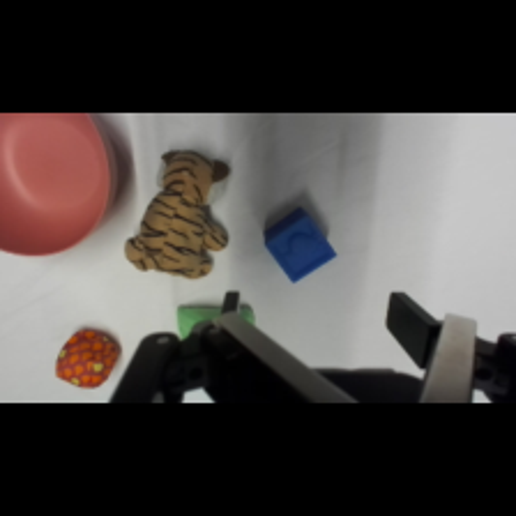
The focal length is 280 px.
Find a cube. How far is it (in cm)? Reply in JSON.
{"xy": [300, 243], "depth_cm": 28.9}
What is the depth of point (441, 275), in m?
0.361
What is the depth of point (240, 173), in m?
0.316
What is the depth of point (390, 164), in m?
0.317
